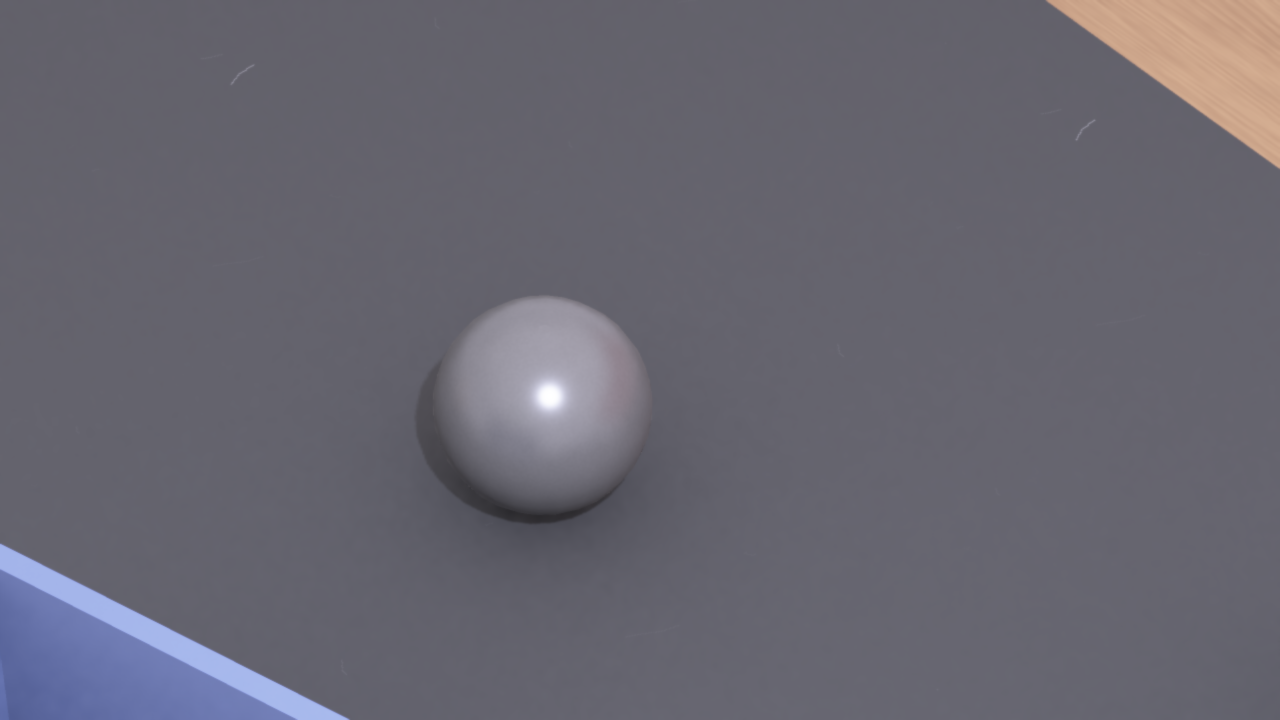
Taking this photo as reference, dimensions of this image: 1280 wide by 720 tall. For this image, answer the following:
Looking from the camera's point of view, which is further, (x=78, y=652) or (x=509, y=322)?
(x=509, y=322)

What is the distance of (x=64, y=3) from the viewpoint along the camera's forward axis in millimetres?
1179

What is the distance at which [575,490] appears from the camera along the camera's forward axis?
1.02 meters

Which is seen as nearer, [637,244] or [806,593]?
[806,593]

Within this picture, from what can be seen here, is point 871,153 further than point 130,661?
Yes

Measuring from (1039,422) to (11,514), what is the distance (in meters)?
0.27

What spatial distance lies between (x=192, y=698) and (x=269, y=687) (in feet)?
0.07

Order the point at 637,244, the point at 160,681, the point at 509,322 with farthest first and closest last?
the point at 637,244 → the point at 509,322 → the point at 160,681

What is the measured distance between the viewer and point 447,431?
3.353ft

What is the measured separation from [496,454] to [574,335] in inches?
1.42

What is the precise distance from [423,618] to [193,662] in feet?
0.42

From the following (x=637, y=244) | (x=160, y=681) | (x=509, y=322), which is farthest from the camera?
(x=637, y=244)

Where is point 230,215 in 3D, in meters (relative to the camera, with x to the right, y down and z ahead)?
(-0.115, -0.040, 1.120)

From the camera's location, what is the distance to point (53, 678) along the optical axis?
94.0 centimetres

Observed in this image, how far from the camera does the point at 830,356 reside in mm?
1090

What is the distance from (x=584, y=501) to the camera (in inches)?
40.39

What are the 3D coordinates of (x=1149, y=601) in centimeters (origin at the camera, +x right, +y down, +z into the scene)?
(13.2, 6.2, 103.4)

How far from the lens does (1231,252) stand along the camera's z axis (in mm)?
1123

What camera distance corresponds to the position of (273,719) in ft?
2.95

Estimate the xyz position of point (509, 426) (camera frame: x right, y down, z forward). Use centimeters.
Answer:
(-3.3, 1.7, 100.8)

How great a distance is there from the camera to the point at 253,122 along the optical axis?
1146mm

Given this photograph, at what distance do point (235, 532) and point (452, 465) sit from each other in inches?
2.37

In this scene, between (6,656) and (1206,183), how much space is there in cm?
38.7
